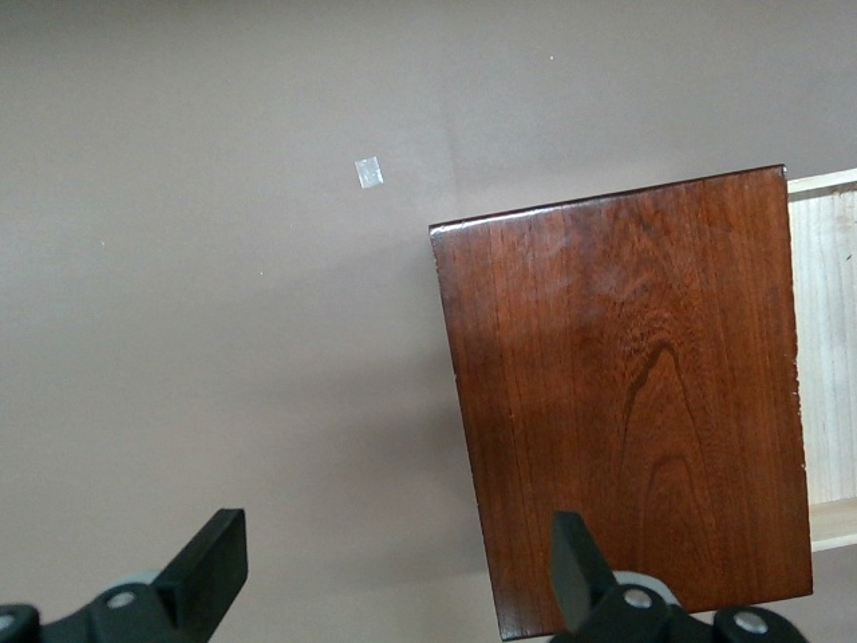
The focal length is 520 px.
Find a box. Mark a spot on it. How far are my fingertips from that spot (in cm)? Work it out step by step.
Where the fingertips would meet: pixel (400, 523), depth ≈ 16.4 cm
Box: pixel (631, 390), depth ≈ 39.1 cm
Forward = object depth - fingertip depth = 39.1 - 16.4 = 22.7 cm
Right of the fingertips ≈ 16.0 cm
Down from the fingertips ≈ -1.5 cm
Total distance = sqrt(forward^2 + right^2 + down^2) = sqrt(22.7^2 + 16.0^2 + (-1.5)^2) = 27.8 cm
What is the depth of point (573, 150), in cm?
56.4
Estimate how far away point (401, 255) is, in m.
0.584
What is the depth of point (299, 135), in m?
0.565
